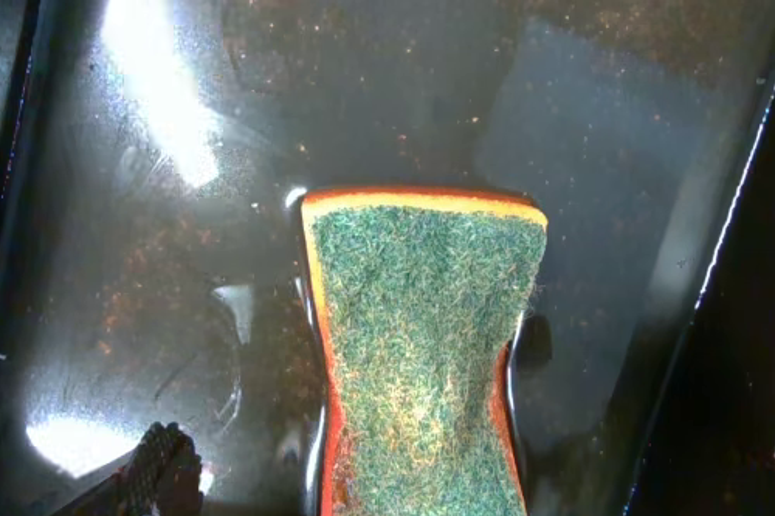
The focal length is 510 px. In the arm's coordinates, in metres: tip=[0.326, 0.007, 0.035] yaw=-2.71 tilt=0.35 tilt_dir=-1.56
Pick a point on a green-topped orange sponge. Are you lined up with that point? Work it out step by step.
Green-topped orange sponge: pixel (423, 357)
Where the gripper would land: (430, 410)
Offset right in the image ≈ -0.002 m
Offset up in the image ≈ 0.013 m
Image right, in the arm's axes = (cos(yaw), sin(yaw)) = (cos(-2.71), sin(-2.71)) = (-0.908, -0.418)
Image up, in the arm's axes = (-sin(yaw), cos(yaw)) = (0.418, -0.908)
Move = offset right · image right + offset up · image up = -0.002 · (-0.908, -0.418) + 0.013 · (0.418, -0.908) = (0.007, -0.011) m
New position = tip + move = (0.326, 0.007) + (0.007, -0.011) = (0.333, -0.004) m
Length of the move = √(0.007² + (-0.011)²) = 0.013 m
Lined up (within 0.02 m)? 0.013 < 0.02, so yes
